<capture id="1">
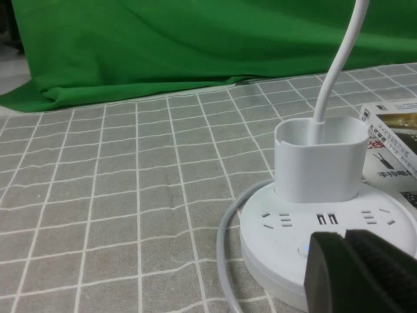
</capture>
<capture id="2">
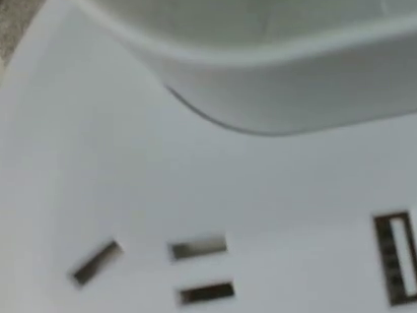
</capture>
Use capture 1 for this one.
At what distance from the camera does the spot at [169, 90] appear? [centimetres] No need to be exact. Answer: about 62 cm
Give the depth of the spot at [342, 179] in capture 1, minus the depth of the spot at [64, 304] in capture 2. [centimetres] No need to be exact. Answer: 18 cm
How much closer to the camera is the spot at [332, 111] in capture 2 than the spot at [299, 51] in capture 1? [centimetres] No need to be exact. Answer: 51 cm
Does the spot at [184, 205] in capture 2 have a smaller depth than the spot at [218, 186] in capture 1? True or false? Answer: true
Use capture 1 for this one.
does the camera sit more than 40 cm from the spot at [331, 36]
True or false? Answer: true
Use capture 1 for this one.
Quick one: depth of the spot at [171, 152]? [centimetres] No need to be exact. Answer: about 47 cm
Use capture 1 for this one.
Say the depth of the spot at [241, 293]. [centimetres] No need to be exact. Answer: about 29 cm
